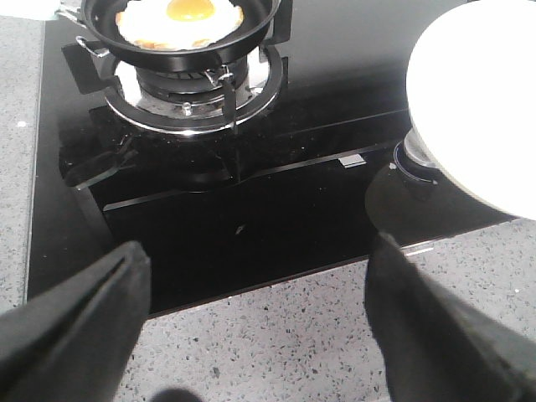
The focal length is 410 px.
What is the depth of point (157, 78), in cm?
36.8
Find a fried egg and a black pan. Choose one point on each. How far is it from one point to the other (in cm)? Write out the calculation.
Fried egg: at (152, 24), depth ≈ 34.8 cm
Black pan: at (97, 17), depth ≈ 35.0 cm
Offset across the image ≈ 4.7 cm
Depth offset = 35.0 - 34.8 = 0.2 cm
Distance = sqrt(offset across the image^2 + depth offset^2) = sqrt(4.7^2 + 0.2^2) = 4.7 cm
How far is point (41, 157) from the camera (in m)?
0.347
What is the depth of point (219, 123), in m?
0.362
